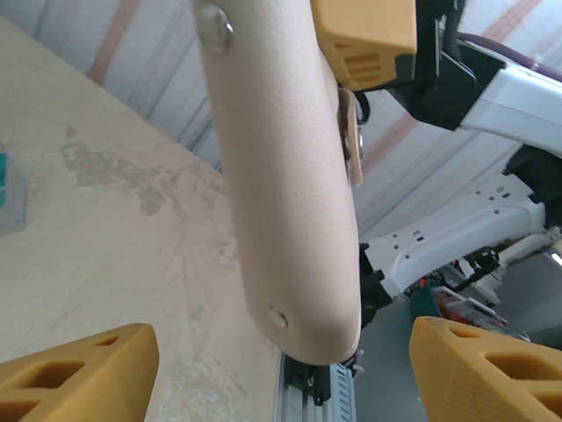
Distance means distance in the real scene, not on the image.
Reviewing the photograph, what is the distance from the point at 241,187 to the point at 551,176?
1.377ft

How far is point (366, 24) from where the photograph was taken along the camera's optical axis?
85 mm

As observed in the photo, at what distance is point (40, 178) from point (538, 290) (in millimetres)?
1834

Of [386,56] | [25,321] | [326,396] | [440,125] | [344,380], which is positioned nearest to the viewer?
[386,56]

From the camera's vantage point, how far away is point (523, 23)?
0.56 meters

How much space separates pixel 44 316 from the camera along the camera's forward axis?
294mm

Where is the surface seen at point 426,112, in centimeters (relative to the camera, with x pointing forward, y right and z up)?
(24.0, 10.5, 6.8)

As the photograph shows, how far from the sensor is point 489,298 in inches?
45.13

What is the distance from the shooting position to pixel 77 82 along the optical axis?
1.846 feet

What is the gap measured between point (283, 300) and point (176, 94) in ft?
2.16

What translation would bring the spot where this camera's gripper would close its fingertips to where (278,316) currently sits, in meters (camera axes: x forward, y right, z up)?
(-0.004, 0.000, 0.006)

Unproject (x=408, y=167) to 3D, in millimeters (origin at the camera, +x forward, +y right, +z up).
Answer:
(703, 270, 85)

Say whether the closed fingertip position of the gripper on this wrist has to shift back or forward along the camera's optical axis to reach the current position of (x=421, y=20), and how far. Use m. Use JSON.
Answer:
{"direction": "forward", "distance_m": 0.047}

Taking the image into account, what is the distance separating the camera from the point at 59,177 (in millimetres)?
407

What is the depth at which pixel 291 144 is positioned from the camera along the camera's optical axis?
0.07 meters

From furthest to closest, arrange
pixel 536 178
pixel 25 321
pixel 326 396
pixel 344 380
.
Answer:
pixel 344 380, pixel 326 396, pixel 536 178, pixel 25 321

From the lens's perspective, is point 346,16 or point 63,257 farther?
point 63,257

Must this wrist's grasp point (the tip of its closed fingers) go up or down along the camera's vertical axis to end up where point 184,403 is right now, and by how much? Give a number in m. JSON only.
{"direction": "down", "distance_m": 0.150}

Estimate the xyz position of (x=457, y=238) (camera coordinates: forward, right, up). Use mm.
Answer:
(393, 207, -35)

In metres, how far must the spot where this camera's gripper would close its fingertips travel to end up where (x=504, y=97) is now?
0.27

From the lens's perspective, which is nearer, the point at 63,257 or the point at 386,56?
the point at 386,56

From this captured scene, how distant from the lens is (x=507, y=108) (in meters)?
0.27

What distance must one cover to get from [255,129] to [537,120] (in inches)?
12.83

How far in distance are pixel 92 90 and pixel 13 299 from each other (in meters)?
0.41

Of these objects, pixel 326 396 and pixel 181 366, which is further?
pixel 326 396

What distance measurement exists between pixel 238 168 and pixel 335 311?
42mm

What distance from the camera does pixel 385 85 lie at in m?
0.12
